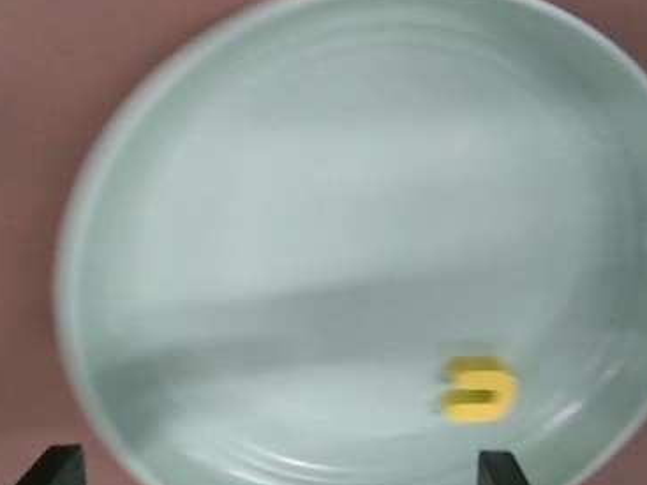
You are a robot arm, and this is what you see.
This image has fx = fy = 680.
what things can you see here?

a pale green plate, a small yellow piece shaped like a letter or number, a pinkish-brown surface and two dark gripper tips.

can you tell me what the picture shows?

it's a close view from above of a round, pale green dish with a small yellow character-shaped piece in it, with dark gripper tips at the bottom edge.

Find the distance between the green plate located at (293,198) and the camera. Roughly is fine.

22 cm

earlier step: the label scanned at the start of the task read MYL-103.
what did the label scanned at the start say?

the label read MYL-103.

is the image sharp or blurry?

pretty blurry

